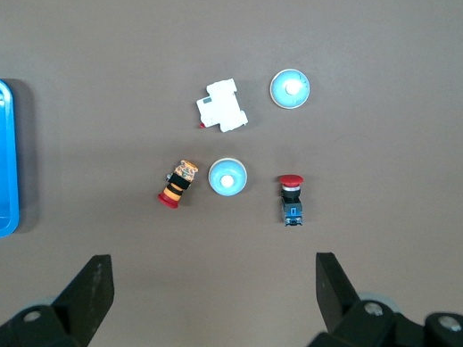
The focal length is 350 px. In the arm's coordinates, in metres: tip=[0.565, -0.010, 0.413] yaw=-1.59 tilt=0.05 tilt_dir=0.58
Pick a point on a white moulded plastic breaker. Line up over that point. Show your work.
White moulded plastic breaker: pixel (219, 108)
Where the gripper would land: (234, 150)
Offset right in the picture ≈ -0.021 m
Offset up in the picture ≈ 0.072 m
Picture right, in the arm's axes = (cos(yaw), sin(yaw)) = (cos(-1.59), sin(-1.59)) = (-0.019, -1.000)
Picture up, in the arm's axes = (-sin(yaw), cos(yaw)) = (1.000, -0.019)
Move = offset right × picture right + offset up × picture up = -0.021 × (-0.019, -1.000) + 0.072 × (1.000, -0.019) = (0.072, 0.020) m
Target = tip + move = (0.565, -0.010) + (0.072, 0.020) = (0.637, 0.010) m
Length of the move = √(0.072² + 0.020²) = 0.075 m
Already lined up (within 0.02 m)? 0.075 ≥ 0.02, so no
